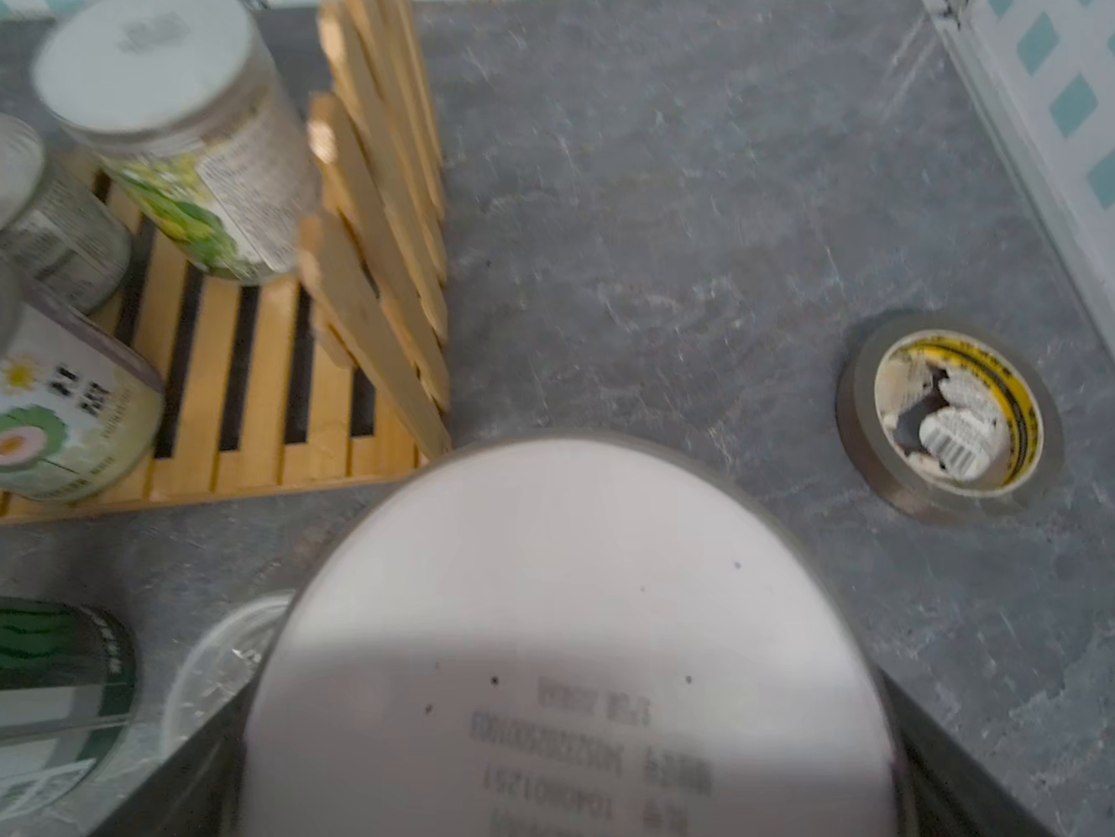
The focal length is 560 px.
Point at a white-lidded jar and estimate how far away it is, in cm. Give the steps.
Pixel: (153, 72)
Edge pixels: (129, 192), (270, 57)
Apparent span = √((270 - 129)² + (192 - 57)²) = 195 px
Real span ≈ 8.0 cm
Depth = focal length · real span / apparent span = 560 · 8.0 / 195 = 23.0 cm
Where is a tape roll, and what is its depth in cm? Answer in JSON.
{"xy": [931, 339], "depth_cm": 29.9}
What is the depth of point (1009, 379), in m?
0.291
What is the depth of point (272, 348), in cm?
29.1
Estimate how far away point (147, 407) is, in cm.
26.3
